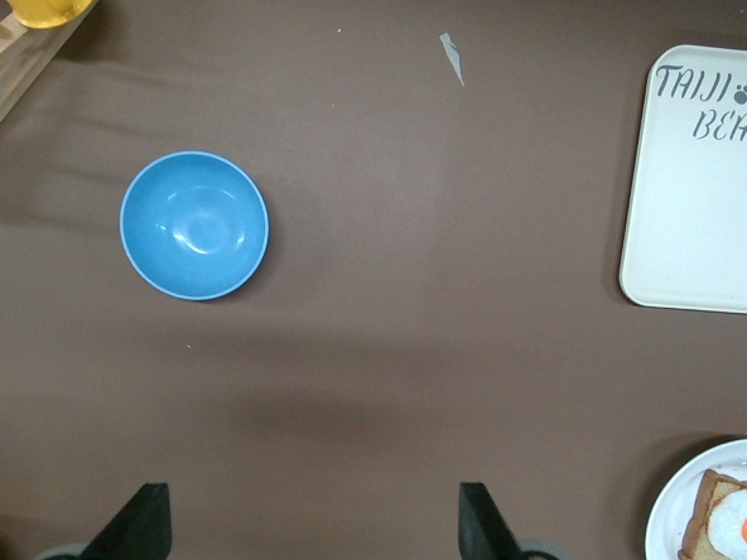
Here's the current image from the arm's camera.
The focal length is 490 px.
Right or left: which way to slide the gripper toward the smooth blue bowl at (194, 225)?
The smooth blue bowl at (194, 225)? left.
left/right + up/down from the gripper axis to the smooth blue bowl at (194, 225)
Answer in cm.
The gripper should go 14.0 centimetres left and 11.6 centimetres up.
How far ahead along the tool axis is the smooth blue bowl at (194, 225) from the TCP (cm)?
That'd be 32.8 centimetres.
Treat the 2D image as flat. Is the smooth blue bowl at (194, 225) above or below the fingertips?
The smooth blue bowl at (194, 225) appears above the fingertips in the 2D image.
